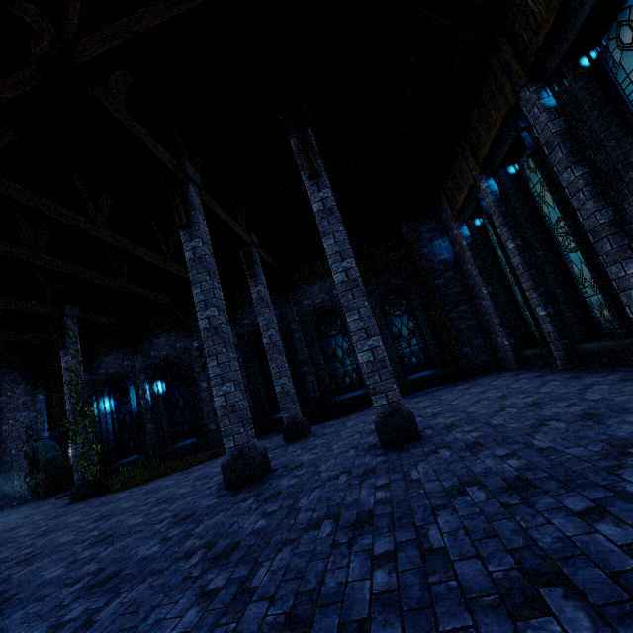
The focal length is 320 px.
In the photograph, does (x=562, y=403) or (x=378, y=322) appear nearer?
(x=562, y=403)

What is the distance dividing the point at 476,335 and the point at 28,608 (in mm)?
13608

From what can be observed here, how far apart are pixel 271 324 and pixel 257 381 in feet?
14.7

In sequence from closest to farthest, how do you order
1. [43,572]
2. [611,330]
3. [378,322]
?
1. [43,572]
2. [611,330]
3. [378,322]

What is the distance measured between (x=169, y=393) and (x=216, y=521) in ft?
41.0

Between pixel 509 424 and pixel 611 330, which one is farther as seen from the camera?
pixel 611 330

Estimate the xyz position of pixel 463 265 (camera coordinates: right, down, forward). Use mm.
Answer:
(5986, -2076, 12898)

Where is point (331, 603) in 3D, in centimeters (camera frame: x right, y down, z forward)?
(10, 189, 209)

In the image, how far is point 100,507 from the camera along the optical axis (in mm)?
8148

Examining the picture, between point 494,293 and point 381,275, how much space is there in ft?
14.7

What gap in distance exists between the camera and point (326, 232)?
6.48 metres

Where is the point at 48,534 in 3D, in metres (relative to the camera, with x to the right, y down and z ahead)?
(-5.74, 4.68, 6.79)

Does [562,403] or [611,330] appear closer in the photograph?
[562,403]

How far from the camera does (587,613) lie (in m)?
1.50

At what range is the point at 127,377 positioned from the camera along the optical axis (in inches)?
612

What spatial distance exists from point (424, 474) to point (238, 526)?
2.40 meters

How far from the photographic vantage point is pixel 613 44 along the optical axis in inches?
192

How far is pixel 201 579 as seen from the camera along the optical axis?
2.93 m

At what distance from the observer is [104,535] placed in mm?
5402

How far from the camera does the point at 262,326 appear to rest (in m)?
10.7

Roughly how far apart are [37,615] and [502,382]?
1009 cm

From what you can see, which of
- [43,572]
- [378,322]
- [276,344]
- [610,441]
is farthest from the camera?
[378,322]

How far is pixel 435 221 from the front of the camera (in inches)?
545
